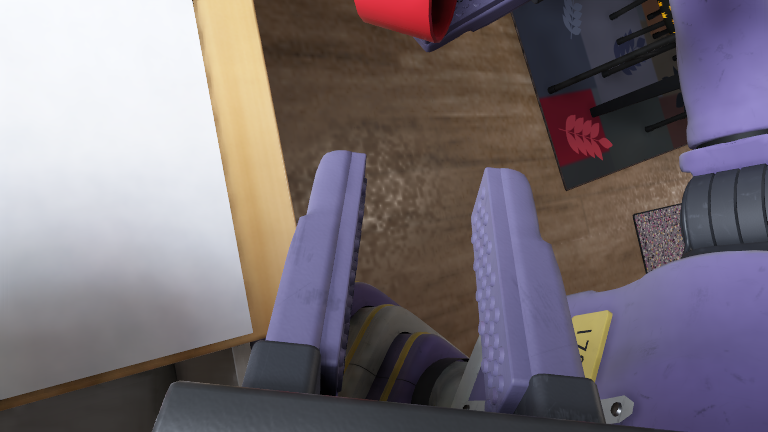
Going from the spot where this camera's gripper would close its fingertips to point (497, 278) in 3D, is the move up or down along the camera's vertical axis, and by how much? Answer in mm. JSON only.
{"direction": "down", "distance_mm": 19}

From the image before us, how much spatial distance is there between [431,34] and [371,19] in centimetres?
2.4

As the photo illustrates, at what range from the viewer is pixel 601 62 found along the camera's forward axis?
222.0 cm

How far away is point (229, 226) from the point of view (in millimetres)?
293

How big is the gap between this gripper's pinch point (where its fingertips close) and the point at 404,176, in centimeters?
138.1

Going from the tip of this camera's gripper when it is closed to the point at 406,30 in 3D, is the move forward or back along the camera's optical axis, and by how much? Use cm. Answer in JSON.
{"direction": "forward", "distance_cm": 6.7}

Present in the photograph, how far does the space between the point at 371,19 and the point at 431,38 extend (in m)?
0.02

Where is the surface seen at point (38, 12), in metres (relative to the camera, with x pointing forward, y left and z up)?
(0.257, 0.165, 0.097)

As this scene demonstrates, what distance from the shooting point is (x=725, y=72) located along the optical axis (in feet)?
1.30

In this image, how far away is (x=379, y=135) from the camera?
58.26 inches

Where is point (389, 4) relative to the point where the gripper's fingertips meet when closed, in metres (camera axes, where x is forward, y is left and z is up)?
(0.057, 0.007, 0.066)

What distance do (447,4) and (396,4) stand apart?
1.61 inches

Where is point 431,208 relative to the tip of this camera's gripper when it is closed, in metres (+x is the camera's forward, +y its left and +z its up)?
(1.414, -0.127, 0.014)

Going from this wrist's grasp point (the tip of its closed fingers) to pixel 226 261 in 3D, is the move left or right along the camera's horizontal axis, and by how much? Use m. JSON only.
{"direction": "left", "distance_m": 0.093}

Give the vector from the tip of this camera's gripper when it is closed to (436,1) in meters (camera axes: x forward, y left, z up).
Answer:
(0.089, -0.012, 0.080)

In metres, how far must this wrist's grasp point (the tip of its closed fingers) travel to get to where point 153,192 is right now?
0.19

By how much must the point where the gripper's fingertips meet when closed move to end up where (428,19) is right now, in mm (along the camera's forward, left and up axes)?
(55, -6, 60)

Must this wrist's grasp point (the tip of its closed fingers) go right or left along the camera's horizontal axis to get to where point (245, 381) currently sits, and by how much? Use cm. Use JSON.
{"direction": "left", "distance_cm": 2.9}

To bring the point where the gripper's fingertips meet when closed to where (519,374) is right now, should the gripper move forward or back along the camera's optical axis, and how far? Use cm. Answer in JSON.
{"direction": "back", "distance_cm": 4.4}

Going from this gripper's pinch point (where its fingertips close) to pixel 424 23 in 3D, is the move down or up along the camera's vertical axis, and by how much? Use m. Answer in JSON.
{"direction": "up", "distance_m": 0.060}
